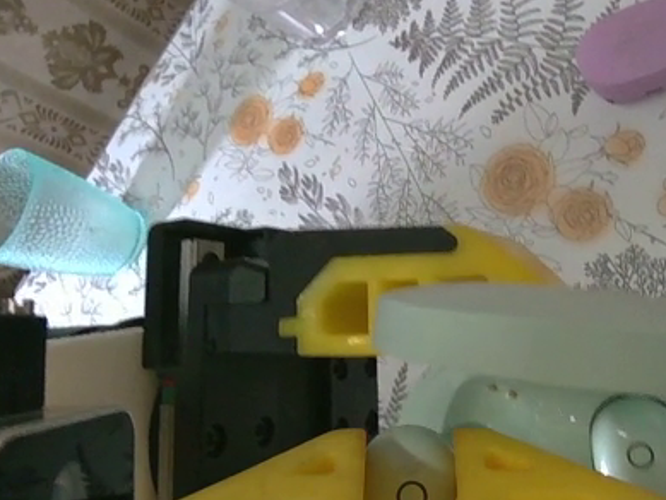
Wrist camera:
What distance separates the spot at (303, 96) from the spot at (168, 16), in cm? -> 26.3 cm
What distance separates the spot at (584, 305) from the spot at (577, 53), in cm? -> 26.3 cm
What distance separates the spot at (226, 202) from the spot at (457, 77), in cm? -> 18.5 cm
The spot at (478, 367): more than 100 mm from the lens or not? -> no
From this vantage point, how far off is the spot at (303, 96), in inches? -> 18.0 in
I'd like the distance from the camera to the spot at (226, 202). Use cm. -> 47.4 cm
